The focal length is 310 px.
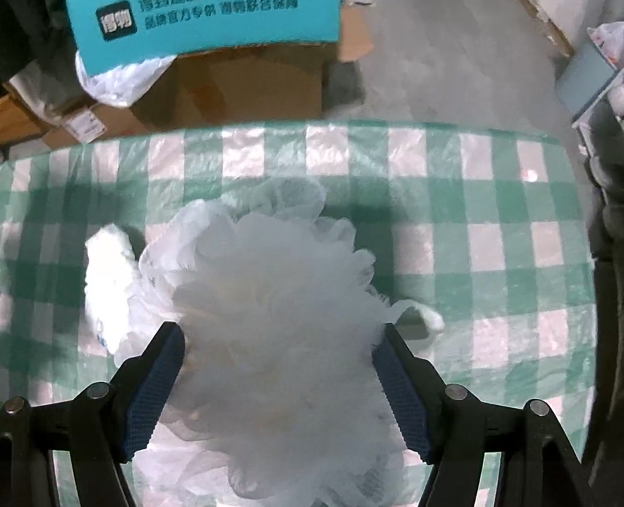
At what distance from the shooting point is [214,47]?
311 millimetres

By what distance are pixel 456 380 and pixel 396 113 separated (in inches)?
24.74

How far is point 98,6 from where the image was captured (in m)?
0.221

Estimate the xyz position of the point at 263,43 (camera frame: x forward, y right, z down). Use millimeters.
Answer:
(317, -53, -254)

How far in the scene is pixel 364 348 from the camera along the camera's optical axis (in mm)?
118

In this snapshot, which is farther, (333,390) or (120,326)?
(120,326)

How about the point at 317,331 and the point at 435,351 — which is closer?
the point at 317,331

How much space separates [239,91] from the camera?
1.367 feet

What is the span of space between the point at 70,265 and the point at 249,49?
325 millimetres

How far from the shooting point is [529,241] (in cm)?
20.4

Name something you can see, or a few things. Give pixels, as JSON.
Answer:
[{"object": "white mesh bath pouf", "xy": [271, 322]}]

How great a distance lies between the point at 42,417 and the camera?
0.053 meters

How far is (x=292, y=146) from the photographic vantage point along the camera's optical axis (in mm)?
211

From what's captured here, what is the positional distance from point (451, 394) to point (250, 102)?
0.486 meters

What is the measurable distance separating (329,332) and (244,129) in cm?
15.9

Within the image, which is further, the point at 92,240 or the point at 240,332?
the point at 92,240

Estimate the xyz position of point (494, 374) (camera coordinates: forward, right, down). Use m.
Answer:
(0.189, 0.134, 0.087)

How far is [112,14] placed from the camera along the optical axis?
0.775 ft
